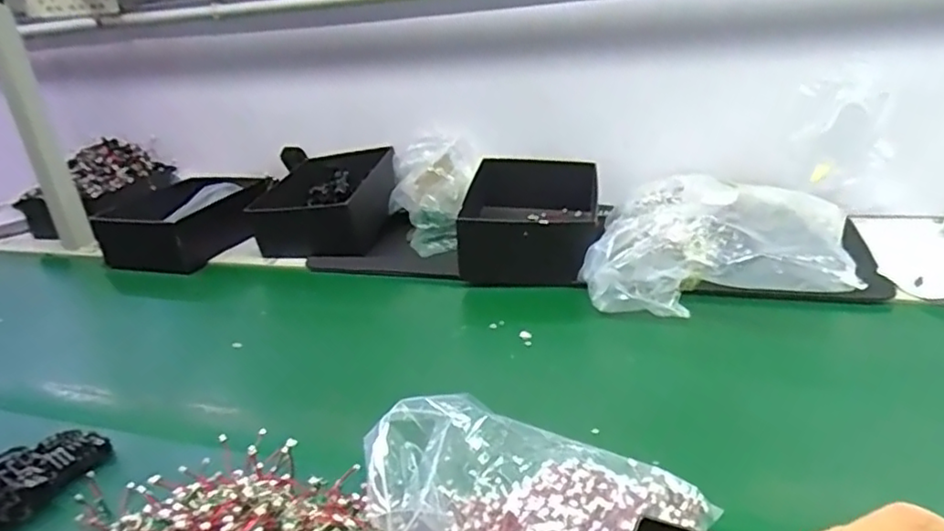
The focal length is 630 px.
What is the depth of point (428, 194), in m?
0.980
